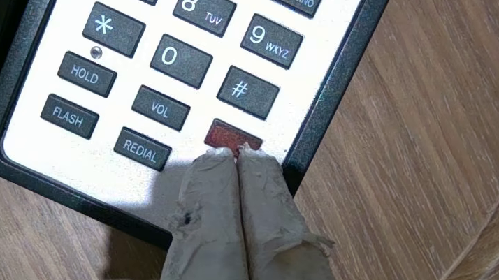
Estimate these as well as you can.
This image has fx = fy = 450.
Lengthwise, the keys comes in at around 0.6 in.
The segment joining the red key and the keys has a length of 1.1 in.
In camera coordinates, the red key has a depth of 5.0 in.
